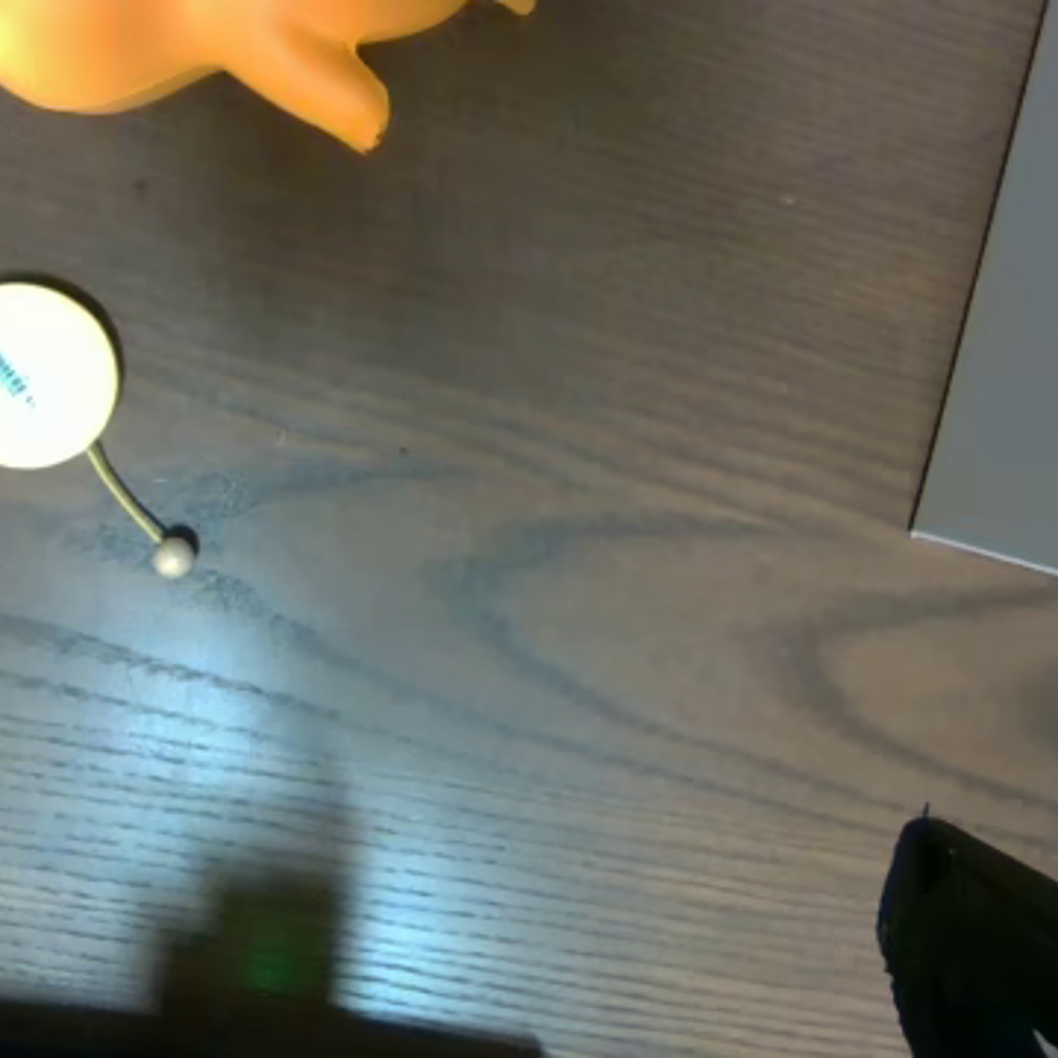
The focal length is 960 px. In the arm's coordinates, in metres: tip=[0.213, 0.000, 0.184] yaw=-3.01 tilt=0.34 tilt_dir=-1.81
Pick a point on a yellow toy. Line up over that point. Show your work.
Yellow toy: pixel (89, 57)
Where the gripper would land: (331, 551)
Offset right in the picture ≈ -0.055 m
Offset up in the picture ≈ 0.120 m
Picture right, in the arm's axes = (cos(yaw), sin(yaw)) = (cos(-3.01), sin(-3.01)) = (-0.991, -0.131)
Picture up, in the arm's axes = (-sin(yaw), cos(yaw)) = (0.131, -0.991)
Move = offset right × picture right + offset up × picture up = -0.055 × (-0.991, -0.131) + 0.120 × (0.131, -0.991) = (0.070, -0.112) m
Target = tip + move = (0.213, 0.000) + (0.070, -0.112) = (0.283, -0.112) m
Distance to move = √(0.070² + (-0.112)²) = 0.132 m
Lined up to begin with (within 0.02 m)? 0.132 ≥ 0.02, so no
